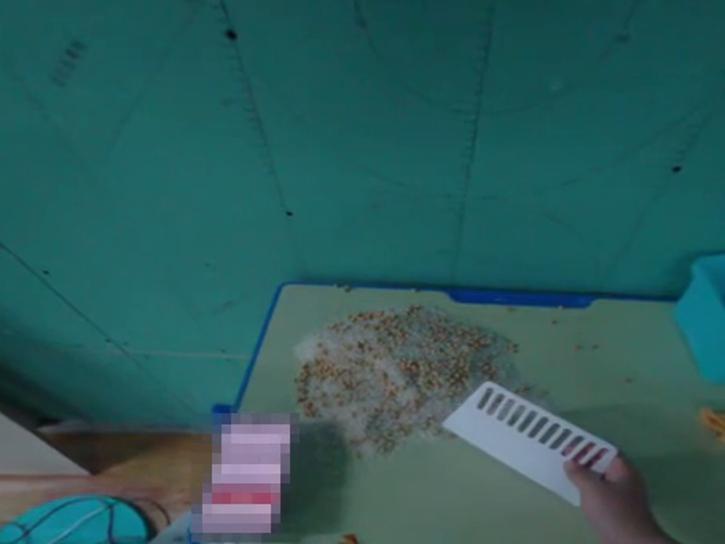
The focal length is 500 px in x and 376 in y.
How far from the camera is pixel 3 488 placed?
1155 mm

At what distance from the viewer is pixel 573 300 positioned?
0.648 metres

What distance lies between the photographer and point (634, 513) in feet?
0.983

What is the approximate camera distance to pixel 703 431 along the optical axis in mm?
446

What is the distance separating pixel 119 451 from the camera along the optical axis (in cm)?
118.5

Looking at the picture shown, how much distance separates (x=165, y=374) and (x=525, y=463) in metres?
0.809

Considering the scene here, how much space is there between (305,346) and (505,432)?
27.1 cm

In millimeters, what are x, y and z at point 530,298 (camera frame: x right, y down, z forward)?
(218, 43, 652)

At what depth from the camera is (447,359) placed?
538mm

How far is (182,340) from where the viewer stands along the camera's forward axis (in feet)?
2.950

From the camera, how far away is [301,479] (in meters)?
0.445

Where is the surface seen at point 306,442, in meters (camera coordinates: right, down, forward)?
(-0.061, 0.224, 0.476)

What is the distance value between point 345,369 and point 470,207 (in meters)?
0.272

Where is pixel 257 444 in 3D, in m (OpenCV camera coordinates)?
(-0.106, 0.218, 0.463)

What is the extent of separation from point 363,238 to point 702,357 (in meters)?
0.441

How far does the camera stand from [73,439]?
4.041 ft
